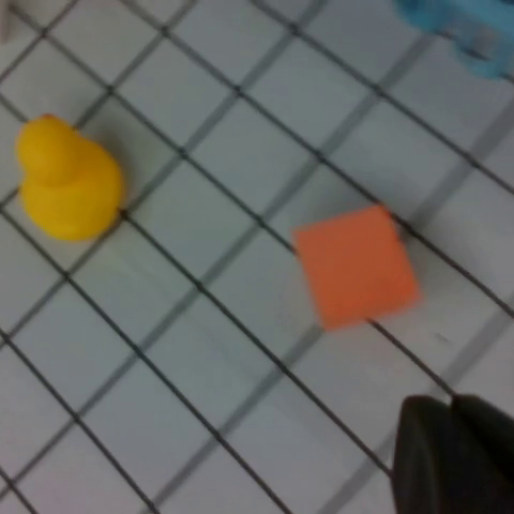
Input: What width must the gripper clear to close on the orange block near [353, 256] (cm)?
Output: It measures about 3.8 centimeters.
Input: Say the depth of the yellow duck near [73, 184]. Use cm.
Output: Close to 28.9 centimeters.
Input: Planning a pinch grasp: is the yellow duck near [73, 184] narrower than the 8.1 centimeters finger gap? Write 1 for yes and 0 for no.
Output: 1
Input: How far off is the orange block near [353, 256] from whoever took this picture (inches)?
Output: About 10.0 inches from the camera.
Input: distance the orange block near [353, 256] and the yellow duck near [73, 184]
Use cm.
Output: Straight line: 12.5 centimeters.
